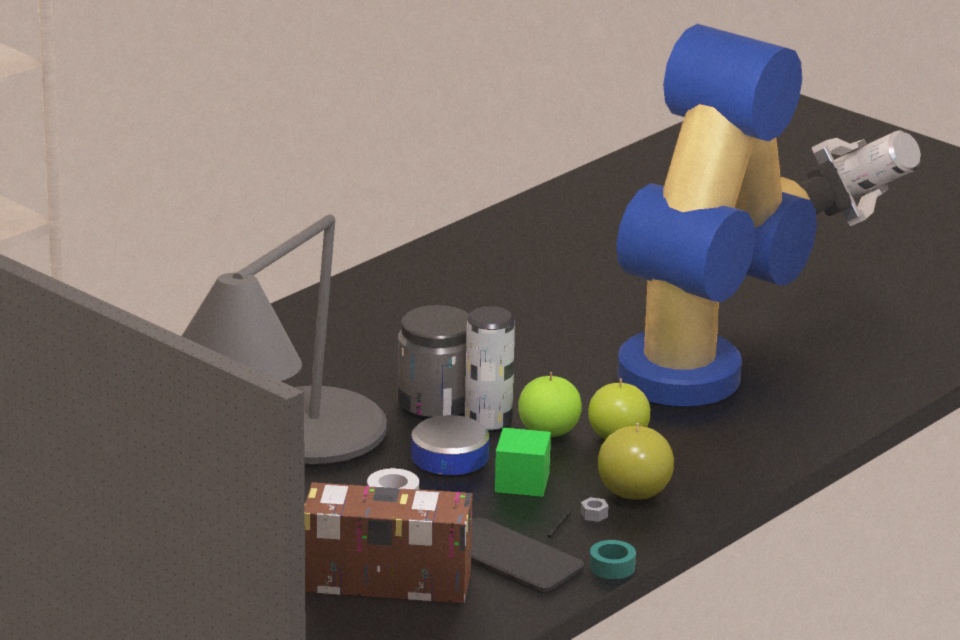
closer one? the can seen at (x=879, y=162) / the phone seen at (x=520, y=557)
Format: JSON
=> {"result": "phone"}
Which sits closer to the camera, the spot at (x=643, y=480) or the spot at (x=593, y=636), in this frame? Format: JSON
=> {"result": "spot at (x=643, y=480)"}
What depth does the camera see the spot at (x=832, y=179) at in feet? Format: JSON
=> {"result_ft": 12.6}
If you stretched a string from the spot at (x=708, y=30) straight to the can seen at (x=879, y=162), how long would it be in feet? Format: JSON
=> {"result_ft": 1.3}
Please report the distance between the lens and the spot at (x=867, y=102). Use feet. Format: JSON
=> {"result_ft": 22.6}
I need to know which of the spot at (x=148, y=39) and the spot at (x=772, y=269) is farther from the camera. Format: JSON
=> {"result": "spot at (x=148, y=39)"}
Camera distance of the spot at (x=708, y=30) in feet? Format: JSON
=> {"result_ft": 11.7}
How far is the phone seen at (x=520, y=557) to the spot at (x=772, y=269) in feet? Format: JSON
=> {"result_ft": 2.0}
